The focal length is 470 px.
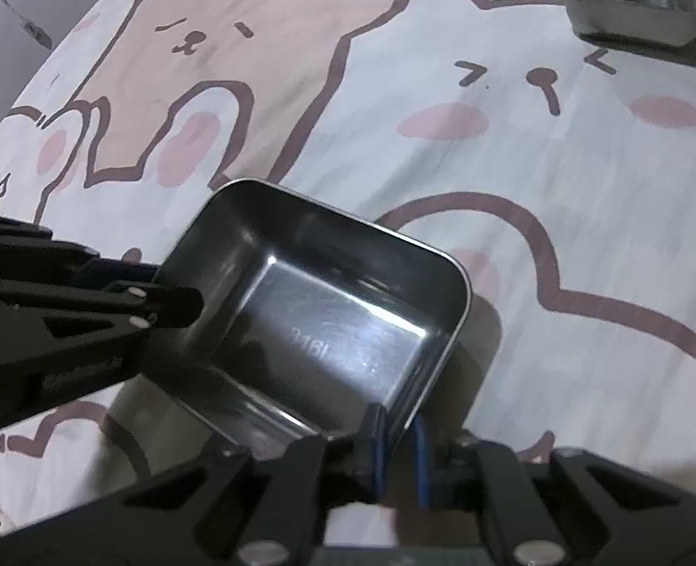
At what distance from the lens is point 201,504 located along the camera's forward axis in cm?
6.6

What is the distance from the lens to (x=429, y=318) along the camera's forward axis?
0.651 ft

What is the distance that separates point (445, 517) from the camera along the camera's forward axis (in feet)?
0.598

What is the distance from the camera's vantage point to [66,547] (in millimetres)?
50

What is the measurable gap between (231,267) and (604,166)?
0.662 feet

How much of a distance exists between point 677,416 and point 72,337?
0.238m

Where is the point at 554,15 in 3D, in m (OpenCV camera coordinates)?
(0.138, -0.192, 0.266)

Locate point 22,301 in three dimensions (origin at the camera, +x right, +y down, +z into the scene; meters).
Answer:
(-0.099, 0.004, 0.116)

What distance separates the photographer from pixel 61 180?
0.338m

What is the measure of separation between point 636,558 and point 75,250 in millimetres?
207

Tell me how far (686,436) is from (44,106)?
1.980 ft

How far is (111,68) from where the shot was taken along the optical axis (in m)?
0.379

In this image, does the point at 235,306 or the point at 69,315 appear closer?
the point at 69,315

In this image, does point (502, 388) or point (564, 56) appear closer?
point (502, 388)

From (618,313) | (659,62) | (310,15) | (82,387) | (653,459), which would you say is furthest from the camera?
(310,15)

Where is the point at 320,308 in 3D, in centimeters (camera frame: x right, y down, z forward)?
(-1.2, 1.1, 21.1)

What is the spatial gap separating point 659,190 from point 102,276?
278 millimetres

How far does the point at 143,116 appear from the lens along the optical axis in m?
0.331

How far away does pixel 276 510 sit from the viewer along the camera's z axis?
6.7cm

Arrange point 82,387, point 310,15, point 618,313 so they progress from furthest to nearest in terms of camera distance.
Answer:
point 310,15
point 618,313
point 82,387

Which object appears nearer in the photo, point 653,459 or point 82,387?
point 82,387

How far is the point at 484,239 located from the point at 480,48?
141 millimetres

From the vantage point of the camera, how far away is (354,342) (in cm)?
20.3
